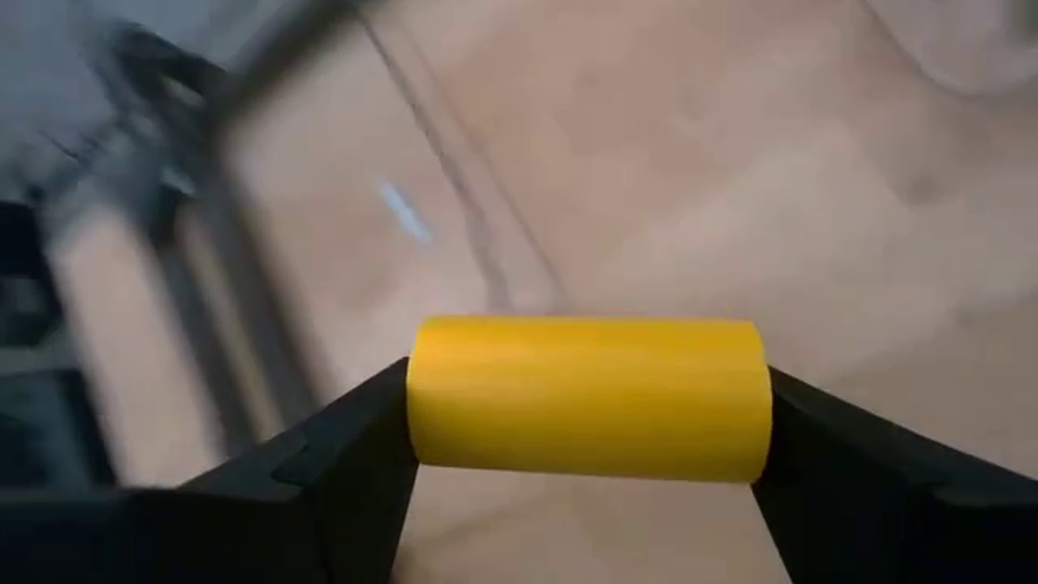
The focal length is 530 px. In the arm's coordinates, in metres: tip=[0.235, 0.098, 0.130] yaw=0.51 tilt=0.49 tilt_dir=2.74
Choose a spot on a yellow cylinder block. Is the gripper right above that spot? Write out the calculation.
Yellow cylinder block: pixel (587, 398)
Where the gripper would land: (571, 389)
Error right in the picture: about 0.008 m
Error up in the picture: about 0.002 m
Picture right, in the arm's axes = (cos(yaw), sin(yaw)) = (cos(0.51), sin(0.51)) = (0.873, 0.488)
Picture up, in the arm's axes = (-sin(yaw), cos(yaw)) = (-0.488, 0.873)
Move = error right * picture right + error up * picture up = 0.008 * (0.873, 0.488) + 0.002 * (-0.488, 0.873) = (0.006, 0.006) m
Target = tip + move = (0.235, 0.098) + (0.006, 0.006) = (0.241, 0.104) m
Length of the move = sqrt(0.006^2 + 0.006^2) = 0.008 m
Lined up (within 0.02 m)? 0.008 < 0.02, so yes
